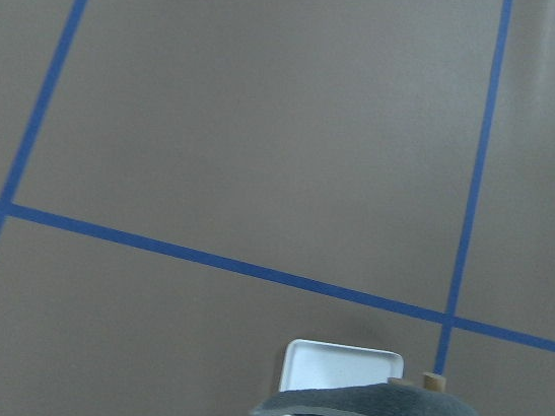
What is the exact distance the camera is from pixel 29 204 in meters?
0.37

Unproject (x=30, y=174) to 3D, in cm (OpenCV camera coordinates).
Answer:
(-19.8, -2.7, 37.3)

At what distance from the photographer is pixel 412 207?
1.475 ft

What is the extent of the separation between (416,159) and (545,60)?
19.2cm

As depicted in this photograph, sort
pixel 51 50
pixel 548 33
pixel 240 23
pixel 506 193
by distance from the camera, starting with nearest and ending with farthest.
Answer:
pixel 51 50 → pixel 240 23 → pixel 506 193 → pixel 548 33

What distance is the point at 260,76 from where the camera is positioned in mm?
427

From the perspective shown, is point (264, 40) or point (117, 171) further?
point (264, 40)

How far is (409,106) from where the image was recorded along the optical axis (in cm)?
45.9

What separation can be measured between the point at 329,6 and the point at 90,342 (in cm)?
36.7

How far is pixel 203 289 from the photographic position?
397mm

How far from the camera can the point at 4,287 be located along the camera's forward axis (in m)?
0.36

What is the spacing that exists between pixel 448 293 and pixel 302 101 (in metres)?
0.23

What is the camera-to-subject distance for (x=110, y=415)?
0.37 m

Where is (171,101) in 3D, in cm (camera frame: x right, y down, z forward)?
(-9.1, -9.2, 40.5)

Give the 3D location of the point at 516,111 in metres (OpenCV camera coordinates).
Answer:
(0.245, -0.099, 0.488)

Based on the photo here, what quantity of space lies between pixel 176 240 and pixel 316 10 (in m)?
0.25

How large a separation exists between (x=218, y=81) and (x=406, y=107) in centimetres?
18.2

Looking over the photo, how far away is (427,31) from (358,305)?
0.28 meters

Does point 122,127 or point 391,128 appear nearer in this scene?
point 122,127

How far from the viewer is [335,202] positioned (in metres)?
0.43

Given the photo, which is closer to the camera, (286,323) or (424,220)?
(286,323)

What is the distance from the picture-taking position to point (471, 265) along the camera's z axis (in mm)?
458

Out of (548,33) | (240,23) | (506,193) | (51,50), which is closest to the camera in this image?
(51,50)
